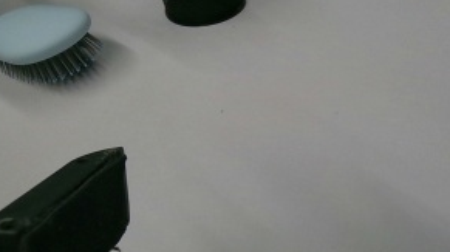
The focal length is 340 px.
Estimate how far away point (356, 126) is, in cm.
21.0
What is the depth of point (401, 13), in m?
0.295
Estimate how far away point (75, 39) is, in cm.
26.8
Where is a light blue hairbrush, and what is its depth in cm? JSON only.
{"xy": [42, 47], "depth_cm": 25.6}
